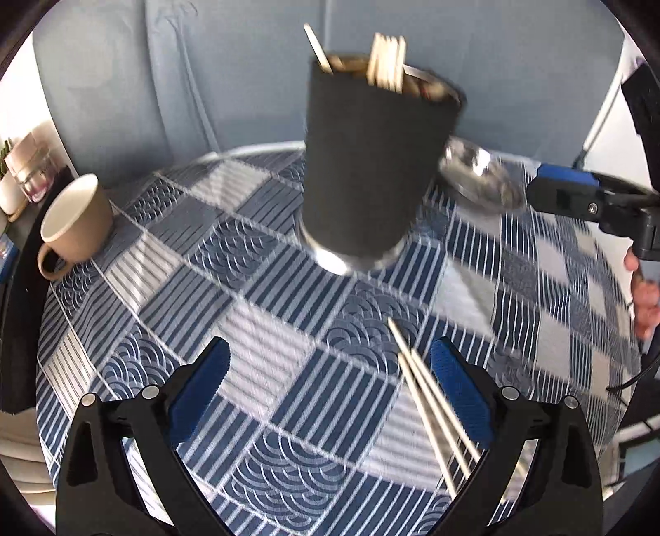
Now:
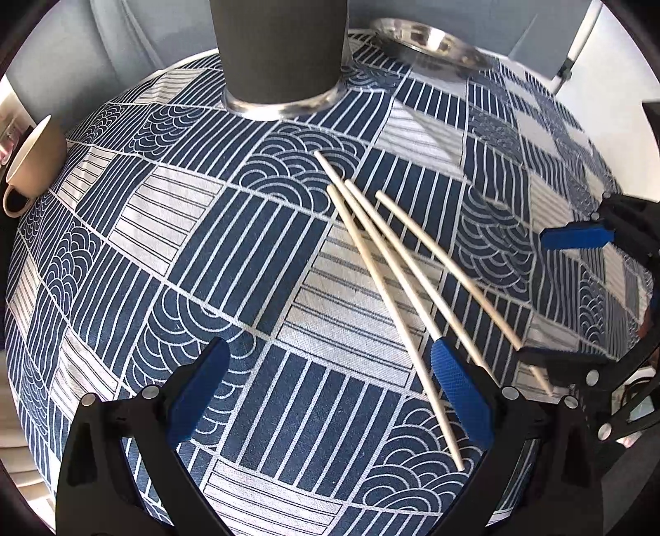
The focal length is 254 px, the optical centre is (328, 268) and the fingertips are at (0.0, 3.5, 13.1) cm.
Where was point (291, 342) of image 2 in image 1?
[369, 468]
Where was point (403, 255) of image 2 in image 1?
[451, 419]
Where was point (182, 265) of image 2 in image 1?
[281, 412]
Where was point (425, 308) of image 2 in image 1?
[463, 456]
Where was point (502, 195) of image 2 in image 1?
[517, 343]
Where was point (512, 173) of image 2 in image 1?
[528, 318]
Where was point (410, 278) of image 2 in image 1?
[455, 436]
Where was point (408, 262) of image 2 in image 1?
[454, 425]
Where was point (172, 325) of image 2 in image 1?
[275, 457]
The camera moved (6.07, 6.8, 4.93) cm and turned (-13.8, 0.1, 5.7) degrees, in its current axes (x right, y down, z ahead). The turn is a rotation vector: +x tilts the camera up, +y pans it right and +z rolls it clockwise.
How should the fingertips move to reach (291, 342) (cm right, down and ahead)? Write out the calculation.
In image 1: (369, 468)
Lens distortion: too large to triangulate
Depth ≈ 12.3 cm
Right of the camera ≈ -1.9 cm
Down from the camera ≈ 3.7 cm
From the fingertips = (right, down, depth) - fingertips = (-1.9, 3.7, 12.3) - (0.0, 3.5, 13.1) = (-1.9, 0.2, -0.8) cm
If I closed now, would that point be between the fingertips? yes
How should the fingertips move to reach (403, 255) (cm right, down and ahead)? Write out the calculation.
In image 1: (451, 419)
Lens distortion: too large to triangulate
Depth ≈ 13.9 cm
Right of the camera = (x - centre x) * depth / focal length = (403 - 328) * 13.9 / 254 = 4.1 cm
Down from the camera = (y - centre y) * depth / focal length = (255 - 268) * 13.9 / 254 = -0.7 cm
From the fingertips = (right, down, depth) - fingertips = (4.1, -0.7, 13.9) - (0.0, 3.5, 13.1) = (4.1, -4.2, 0.8) cm
If I closed now, would that point be between the fingertips? no
